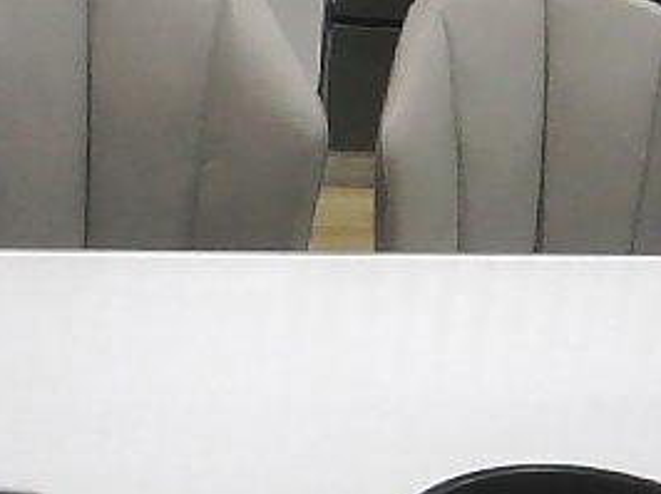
I'm trying to tell which is farther from the camera, point column 162, row 115 or point column 200, row 286.
=> point column 162, row 115
Estimate the distance between the camera and point column 595, row 492. Give it in inches.
=> 20.0
Any idea how far point column 505, row 453 is from point column 575, row 167? Give it in inches.
=> 31.4
Could you estimate how far point column 103, row 261 is from the camera? Give it in inches.
=> 36.2
Is point column 575, row 167 farther from the camera than point column 505, row 453? True or false?
=> True
